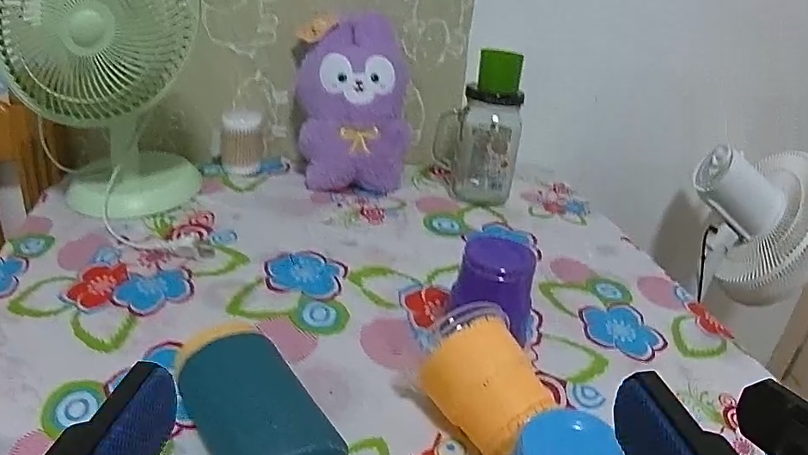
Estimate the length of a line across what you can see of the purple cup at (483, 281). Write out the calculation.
Real span: about 5.4 cm
Endpoints: (458, 274), (530, 296)
Span in the image = sqrt((530 - 458)^2 + (296 - 274)^2) = 75 px
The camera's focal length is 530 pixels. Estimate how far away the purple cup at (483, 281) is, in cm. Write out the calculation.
Distance = focal length * real span / span in the image = 530 * 5.4 / 75 = 38.2 cm
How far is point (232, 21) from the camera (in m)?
0.631
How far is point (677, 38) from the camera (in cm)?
76.0
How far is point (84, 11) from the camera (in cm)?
39.3
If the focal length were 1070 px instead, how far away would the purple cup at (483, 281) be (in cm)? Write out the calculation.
Distance = focal length * real span / span in the image = 1070 * 5.4 / 75 = 77.0 cm
